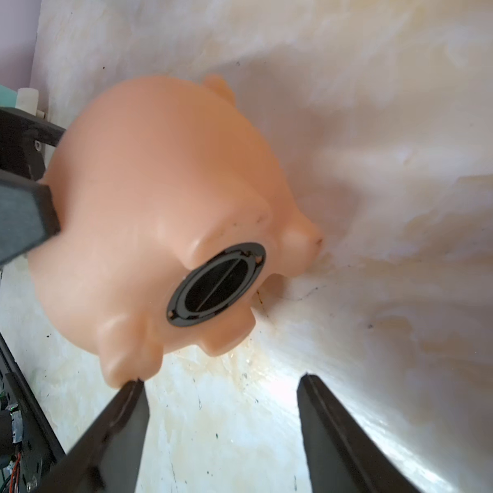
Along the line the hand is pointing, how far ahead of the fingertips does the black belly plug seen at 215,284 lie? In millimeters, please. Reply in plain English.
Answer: Only counting the approach direction, the black belly plug seen at 215,284 is forward of the fingertip plane by 22 millimeters.
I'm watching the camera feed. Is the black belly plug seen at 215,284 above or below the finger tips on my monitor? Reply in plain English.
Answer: The black belly plug seen at 215,284 appears above the finger tips in the frame.
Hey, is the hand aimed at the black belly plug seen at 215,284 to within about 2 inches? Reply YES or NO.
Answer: YES.
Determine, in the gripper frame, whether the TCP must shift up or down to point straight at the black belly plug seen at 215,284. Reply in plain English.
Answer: To aim directly at the black belly plug seen at 215,284, the end effector must shift, in its own frame, up.
